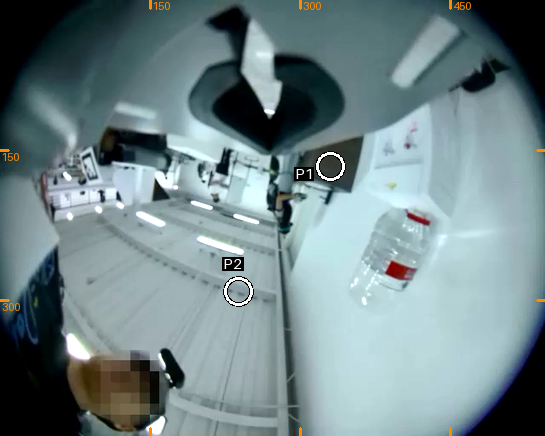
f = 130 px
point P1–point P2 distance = 2.21 m.
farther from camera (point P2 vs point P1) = Point P2.
